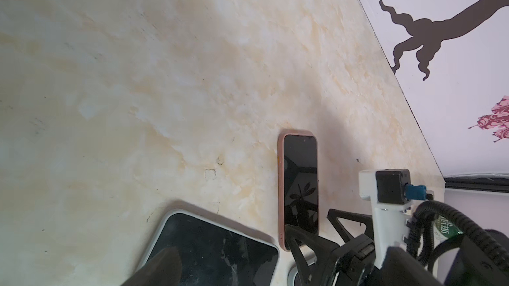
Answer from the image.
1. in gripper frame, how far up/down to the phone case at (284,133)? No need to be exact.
2 inches down.
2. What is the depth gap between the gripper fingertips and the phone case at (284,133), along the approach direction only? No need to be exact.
Approx. 9 inches.
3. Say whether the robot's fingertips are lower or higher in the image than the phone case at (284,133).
Lower.
